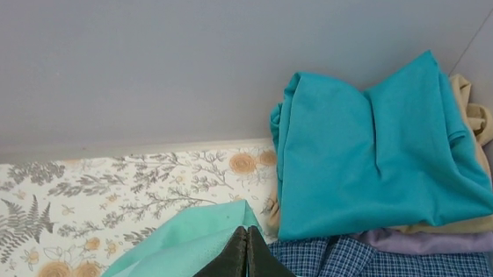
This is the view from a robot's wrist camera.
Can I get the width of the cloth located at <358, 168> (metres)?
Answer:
Approximately 0.218 m.
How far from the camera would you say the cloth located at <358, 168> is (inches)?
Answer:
I'd say 16.3 in.
